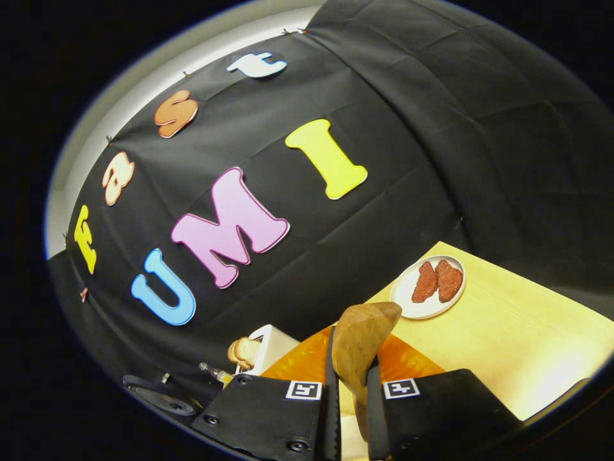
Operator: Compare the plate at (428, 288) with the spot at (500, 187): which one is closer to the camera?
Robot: the plate at (428, 288)
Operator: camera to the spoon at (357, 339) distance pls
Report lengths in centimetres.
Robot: 8.3 centimetres
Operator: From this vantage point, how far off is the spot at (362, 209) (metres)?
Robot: 0.686 metres
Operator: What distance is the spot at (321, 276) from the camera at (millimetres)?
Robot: 677 millimetres
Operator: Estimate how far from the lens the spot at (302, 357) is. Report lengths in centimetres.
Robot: 9.3 centimetres
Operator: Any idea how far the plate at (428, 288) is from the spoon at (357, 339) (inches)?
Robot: 16.6 inches
